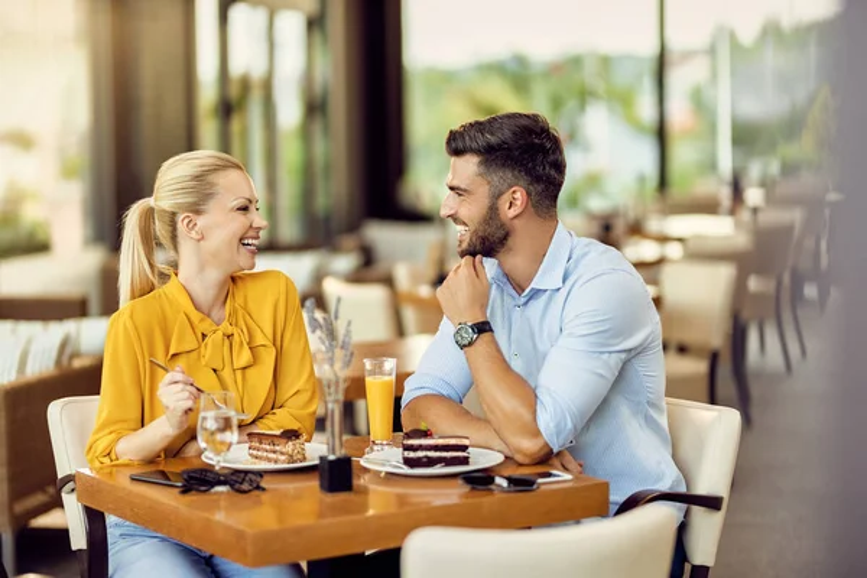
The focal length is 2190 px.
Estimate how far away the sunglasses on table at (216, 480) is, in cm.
371.7
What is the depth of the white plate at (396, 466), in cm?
391.2
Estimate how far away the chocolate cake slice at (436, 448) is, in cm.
385.5
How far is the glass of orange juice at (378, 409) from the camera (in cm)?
436.7
